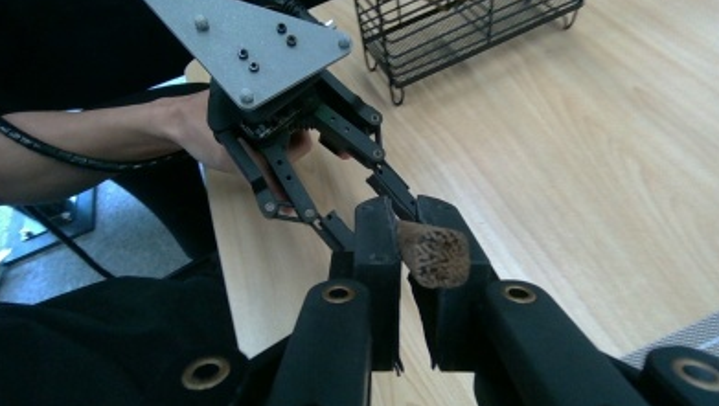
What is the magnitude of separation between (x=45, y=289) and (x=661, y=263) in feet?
4.929

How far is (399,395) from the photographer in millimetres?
253

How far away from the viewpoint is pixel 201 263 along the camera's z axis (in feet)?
1.728

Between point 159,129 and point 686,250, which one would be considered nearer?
point 686,250

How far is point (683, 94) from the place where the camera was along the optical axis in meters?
0.329

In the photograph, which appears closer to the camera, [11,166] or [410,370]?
[410,370]

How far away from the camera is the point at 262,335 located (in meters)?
0.296

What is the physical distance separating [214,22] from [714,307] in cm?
32.7

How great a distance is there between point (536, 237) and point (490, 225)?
3.4cm

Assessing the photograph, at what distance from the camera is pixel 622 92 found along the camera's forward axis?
0.344m

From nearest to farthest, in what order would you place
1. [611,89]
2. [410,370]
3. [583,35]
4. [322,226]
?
[322,226]
[410,370]
[611,89]
[583,35]

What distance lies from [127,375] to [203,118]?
20.4 cm

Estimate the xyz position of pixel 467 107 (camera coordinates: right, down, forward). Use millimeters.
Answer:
(102, -89, 373)

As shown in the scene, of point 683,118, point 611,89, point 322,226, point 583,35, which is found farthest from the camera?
point 583,35

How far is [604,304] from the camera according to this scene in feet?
0.838

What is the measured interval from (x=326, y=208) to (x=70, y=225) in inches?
52.80

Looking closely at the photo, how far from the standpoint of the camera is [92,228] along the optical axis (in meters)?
1.310

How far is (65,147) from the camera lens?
1.110 feet

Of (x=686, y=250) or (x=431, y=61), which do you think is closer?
(x=686, y=250)

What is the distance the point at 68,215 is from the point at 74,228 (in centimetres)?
7.2

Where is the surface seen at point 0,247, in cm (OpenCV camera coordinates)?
(-115.2, 14.2, 129.8)

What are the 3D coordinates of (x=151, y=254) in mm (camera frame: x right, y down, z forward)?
(-627, 156, 1214)

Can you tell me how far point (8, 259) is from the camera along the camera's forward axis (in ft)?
4.139
